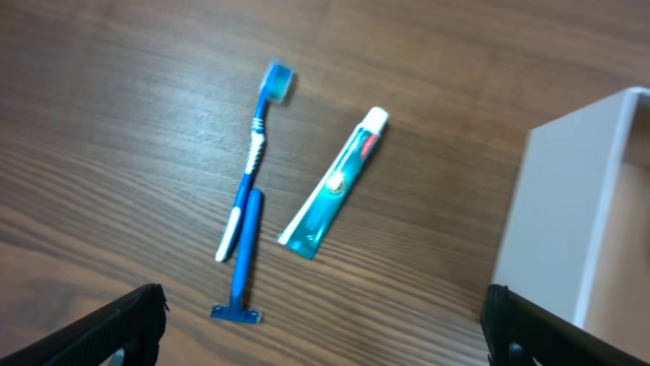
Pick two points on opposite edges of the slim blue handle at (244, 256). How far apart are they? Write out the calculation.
True span: about 9.6 cm
Endpoints: (236, 303), (257, 189)
Span in the image = sqrt((257 - 236)^2 + (303 - 189)^2) = 116 px
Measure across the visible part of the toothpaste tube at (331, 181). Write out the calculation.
True span: about 14.3 cm
Endpoints: (294, 250), (374, 106)
Span in the image = sqrt((374 - 294)^2 + (250 - 106)^2) = 165 px
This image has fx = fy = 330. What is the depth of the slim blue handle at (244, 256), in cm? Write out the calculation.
Distance from the camera = focal length * true span / span in the image = 330 * 9.6 / 116 = 27.3 cm
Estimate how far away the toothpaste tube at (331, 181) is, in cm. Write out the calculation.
Distance from the camera = focal length * true span / span in the image = 330 * 14.3 / 165 = 28.6 cm
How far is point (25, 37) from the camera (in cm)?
31.5
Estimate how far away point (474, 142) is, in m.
0.302
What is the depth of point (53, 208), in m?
0.294
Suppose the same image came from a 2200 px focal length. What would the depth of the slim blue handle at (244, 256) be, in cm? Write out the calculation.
Distance from the camera = focal length * true span / span in the image = 2200 * 9.6 / 116 = 182.1 cm
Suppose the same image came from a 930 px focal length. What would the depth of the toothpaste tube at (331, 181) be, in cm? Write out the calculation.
Distance from the camera = focal length * true span / span in the image = 930 * 14.3 / 165 = 80.6 cm
